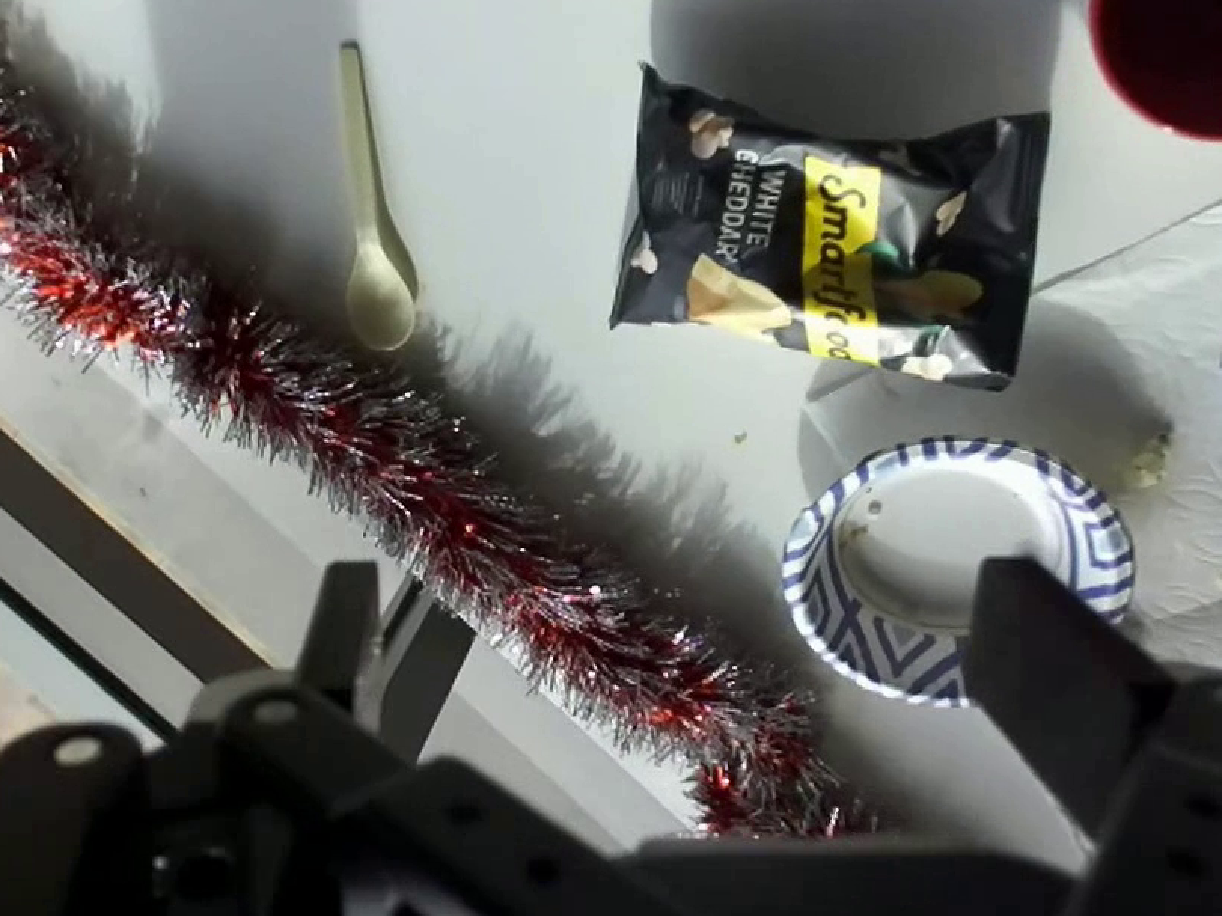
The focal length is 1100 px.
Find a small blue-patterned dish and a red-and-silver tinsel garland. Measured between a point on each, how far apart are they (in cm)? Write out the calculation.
Small blue-patterned dish: at (951, 502), depth ≈ 52.6 cm
Red-and-silver tinsel garland: at (113, 291), depth ≈ 57.1 cm
Gap in the image plane ≈ 42.7 cm
Depth gap = 57.1 − 52.6 = 4.5 cm
Distance = √(gap in the image plane² + depth gap²) = √(42.7² + 4.5²) = 42.9 cm
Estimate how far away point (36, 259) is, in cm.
57.4
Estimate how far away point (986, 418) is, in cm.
50.3
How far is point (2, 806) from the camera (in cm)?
10.0
